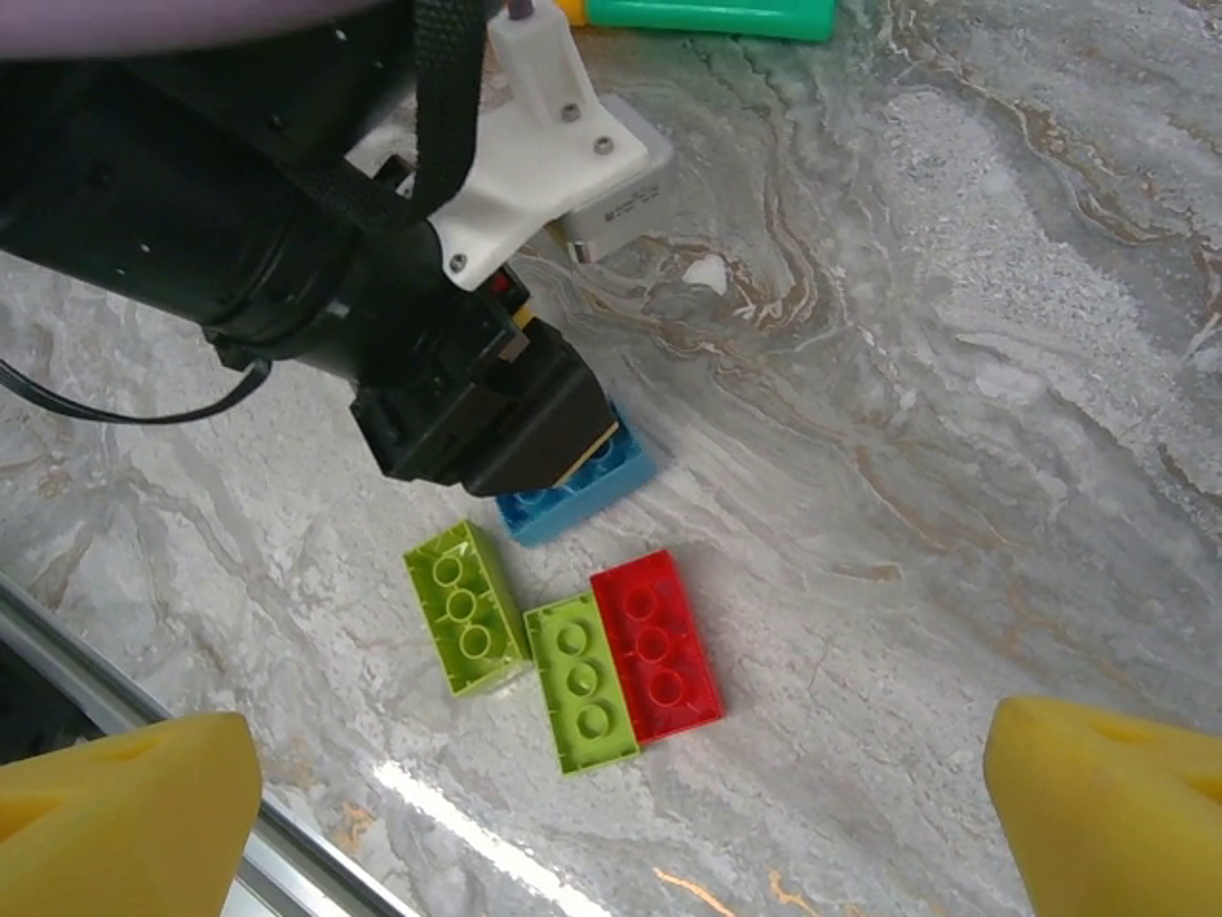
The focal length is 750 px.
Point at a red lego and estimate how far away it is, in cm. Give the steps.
Pixel: (642, 602)
Opposite edges: (628, 565), (681, 730)
Apparent size = √((681 - 628)² + (730 - 565)²) = 173 px
Real size ≈ 6.3 cm
Distance from the camera = focal length × real size / apparent size = 750 × 6.3 / 173 = 27.3 cm
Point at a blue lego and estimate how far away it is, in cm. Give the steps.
Pixel: (621, 467)
Opposite edges: (511, 533), (638, 442)
Apparent size = √((638 - 511)² + (533 - 442)²) = 156 px
Real size ≈ 6.3 cm
Distance from the camera = focal length × real size / apparent size = 750 × 6.3 / 156 = 30.3 cm
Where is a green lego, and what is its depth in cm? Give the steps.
Pixel: (587, 711)
Opposite edges: (554, 605), (601, 762)
Apparent size = √((601 - 554)² + (762 - 605)²) = 164 px
Real size ≈ 6.2 cm
Distance from the camera = focal length × real size / apparent size = 750 × 6.2 / 164 = 28.4 cm
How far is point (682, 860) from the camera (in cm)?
26.8
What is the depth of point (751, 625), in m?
0.286
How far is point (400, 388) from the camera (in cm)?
23.2
